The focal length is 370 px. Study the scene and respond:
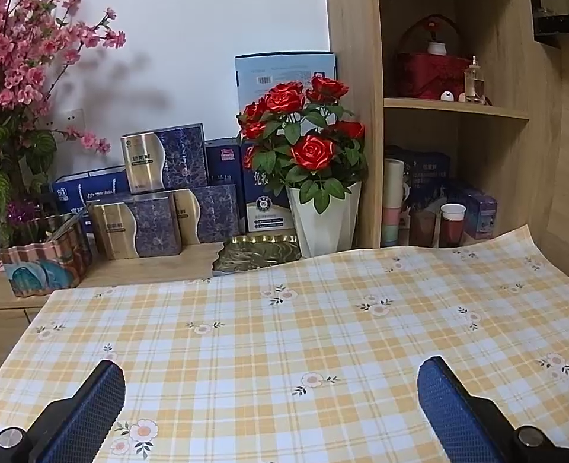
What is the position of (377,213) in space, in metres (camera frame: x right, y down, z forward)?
(0.202, -0.041, 0.779)

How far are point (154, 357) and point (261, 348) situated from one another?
0.173m

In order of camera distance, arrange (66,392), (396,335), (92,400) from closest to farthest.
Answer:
(92,400) → (66,392) → (396,335)

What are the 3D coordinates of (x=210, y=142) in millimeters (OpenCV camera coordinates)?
(-210, -257, 1009)

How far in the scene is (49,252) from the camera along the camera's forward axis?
0.736 metres

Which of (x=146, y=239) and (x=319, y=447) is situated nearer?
(x=319, y=447)

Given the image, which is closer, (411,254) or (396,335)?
(396,335)

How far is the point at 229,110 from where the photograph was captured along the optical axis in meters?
1.026

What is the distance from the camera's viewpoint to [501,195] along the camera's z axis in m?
0.893

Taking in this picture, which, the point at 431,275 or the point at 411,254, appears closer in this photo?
the point at 431,275

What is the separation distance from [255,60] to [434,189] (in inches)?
25.72

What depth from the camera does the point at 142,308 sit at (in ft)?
2.153

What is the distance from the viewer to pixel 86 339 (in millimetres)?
564

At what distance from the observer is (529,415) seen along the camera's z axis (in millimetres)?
363

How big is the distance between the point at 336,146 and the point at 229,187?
1.050 feet

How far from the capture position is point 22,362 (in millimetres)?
492

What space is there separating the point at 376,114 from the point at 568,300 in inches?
22.44

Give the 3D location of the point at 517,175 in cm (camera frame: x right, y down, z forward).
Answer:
(61.3, -15.5, 81.1)

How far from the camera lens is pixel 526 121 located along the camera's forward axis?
0.740 m

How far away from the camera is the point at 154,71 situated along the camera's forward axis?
957 millimetres

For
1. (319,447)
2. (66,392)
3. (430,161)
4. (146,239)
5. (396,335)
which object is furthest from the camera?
(430,161)

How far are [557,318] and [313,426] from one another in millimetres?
521

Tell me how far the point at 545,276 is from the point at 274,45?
94.0 cm
